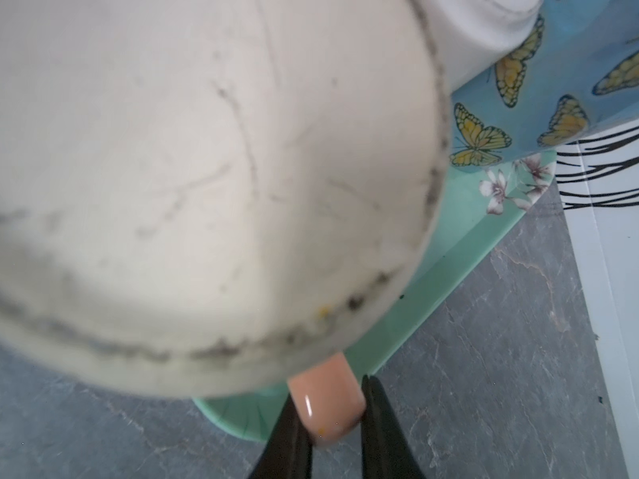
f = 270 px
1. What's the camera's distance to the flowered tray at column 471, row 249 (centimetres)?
About 17.8 cm.
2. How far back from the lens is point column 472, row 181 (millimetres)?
About 196 mm.
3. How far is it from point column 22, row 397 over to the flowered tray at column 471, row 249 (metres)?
About 0.228 m.
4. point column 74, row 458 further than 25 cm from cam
Nope.
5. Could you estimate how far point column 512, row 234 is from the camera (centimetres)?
About 21.7 cm.
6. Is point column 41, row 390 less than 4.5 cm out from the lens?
Nope.
